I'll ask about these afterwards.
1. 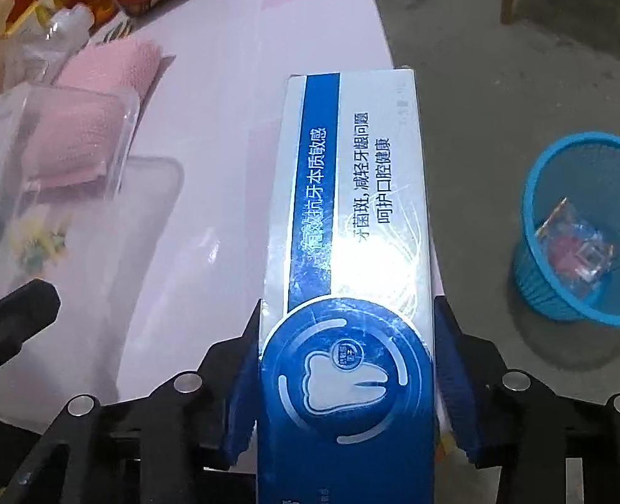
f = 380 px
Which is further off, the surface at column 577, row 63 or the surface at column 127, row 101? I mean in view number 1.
surface at column 577, row 63
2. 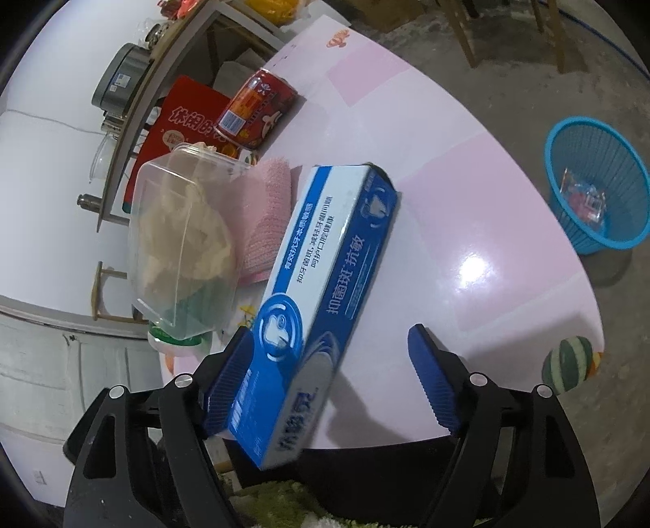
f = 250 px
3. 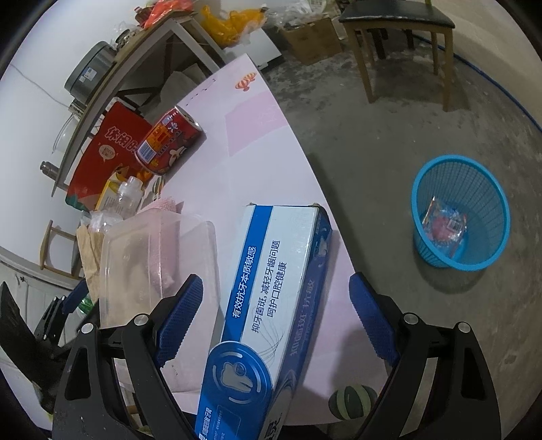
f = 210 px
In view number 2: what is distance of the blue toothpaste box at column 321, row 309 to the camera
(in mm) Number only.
129
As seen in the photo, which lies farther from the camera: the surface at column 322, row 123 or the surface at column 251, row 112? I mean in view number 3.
surface at column 322, row 123
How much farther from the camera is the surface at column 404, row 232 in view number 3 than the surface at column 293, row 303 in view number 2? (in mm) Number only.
385
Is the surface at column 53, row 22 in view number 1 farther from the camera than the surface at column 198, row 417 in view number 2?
yes
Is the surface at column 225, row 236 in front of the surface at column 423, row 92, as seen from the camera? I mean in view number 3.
yes
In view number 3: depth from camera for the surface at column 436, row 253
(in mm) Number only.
286
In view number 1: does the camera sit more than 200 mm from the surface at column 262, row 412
no
